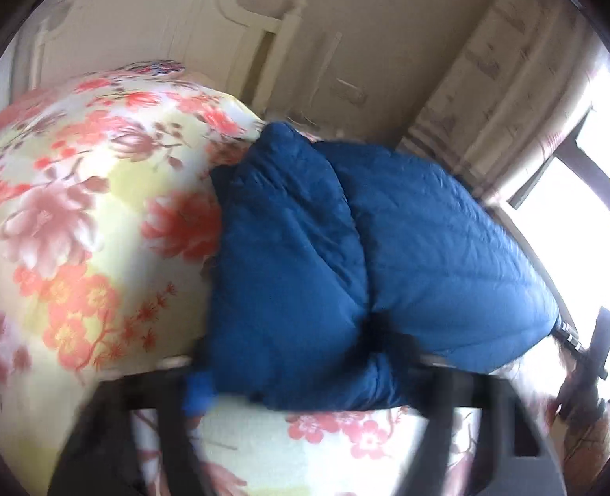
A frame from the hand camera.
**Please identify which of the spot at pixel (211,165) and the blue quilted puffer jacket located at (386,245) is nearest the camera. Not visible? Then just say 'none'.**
the blue quilted puffer jacket located at (386,245)

